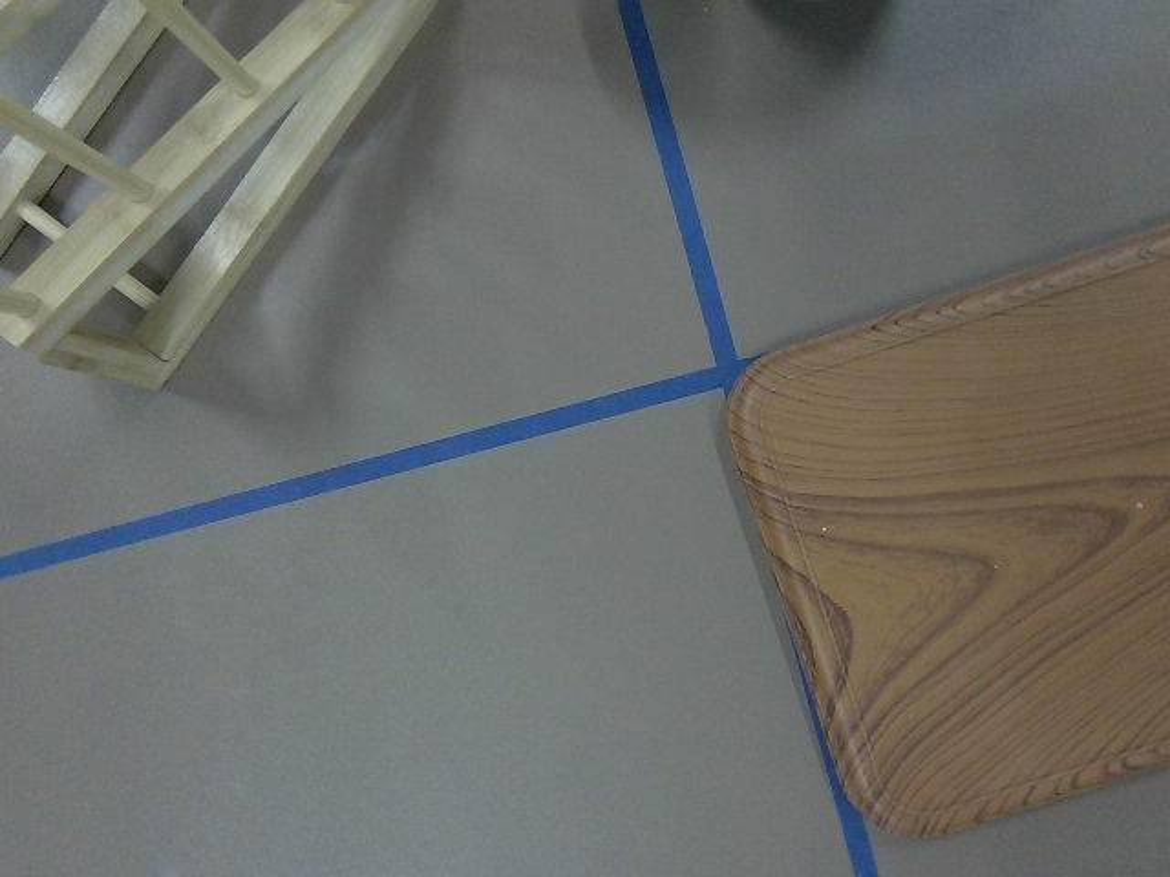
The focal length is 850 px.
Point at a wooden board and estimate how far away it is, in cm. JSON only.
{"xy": [957, 457], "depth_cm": 35.7}
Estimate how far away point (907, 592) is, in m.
0.356
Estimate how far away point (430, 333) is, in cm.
38.5
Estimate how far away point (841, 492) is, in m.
0.359
